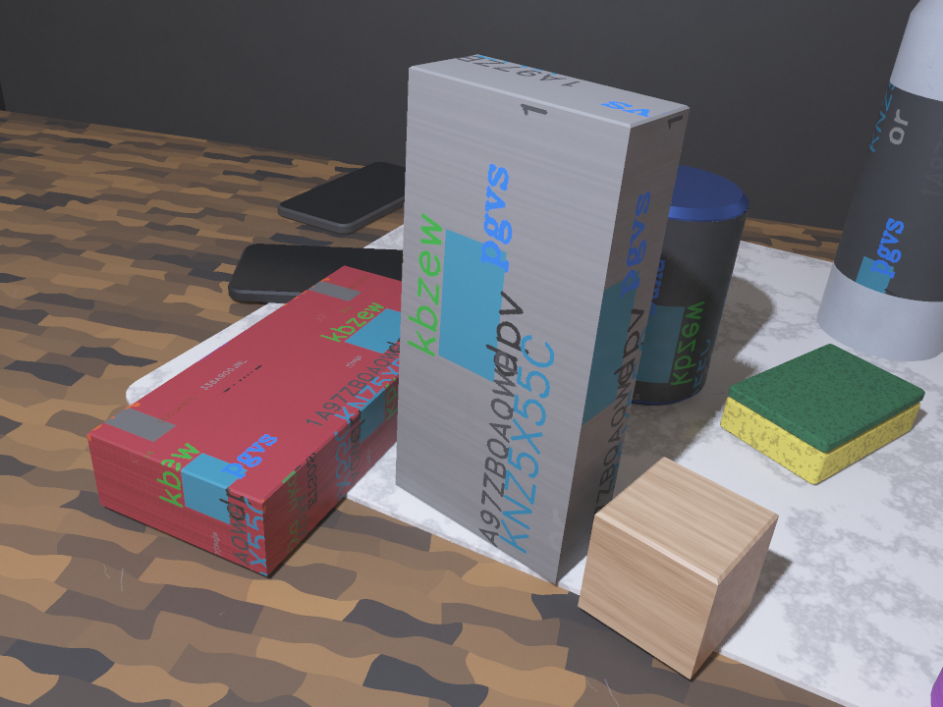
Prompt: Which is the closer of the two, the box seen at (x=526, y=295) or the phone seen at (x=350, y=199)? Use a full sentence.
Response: In the comparison between the box seen at (x=526, y=295) and the phone seen at (x=350, y=199), the closer to the camera is the box.

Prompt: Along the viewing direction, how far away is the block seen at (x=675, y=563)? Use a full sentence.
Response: The block seen at (x=675, y=563) is at a depth of 11.3 inches.

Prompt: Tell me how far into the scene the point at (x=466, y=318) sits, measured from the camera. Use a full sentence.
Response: Along the camera's viewing axis, the point at (x=466, y=318) is 12.4 inches out.

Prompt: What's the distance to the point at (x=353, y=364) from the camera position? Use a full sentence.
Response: The camera sees the point at (x=353, y=364) at a depth of 15.6 inches.

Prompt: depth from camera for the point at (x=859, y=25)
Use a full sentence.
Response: The camera is separated from the point at (x=859, y=25) by 32.5 inches.

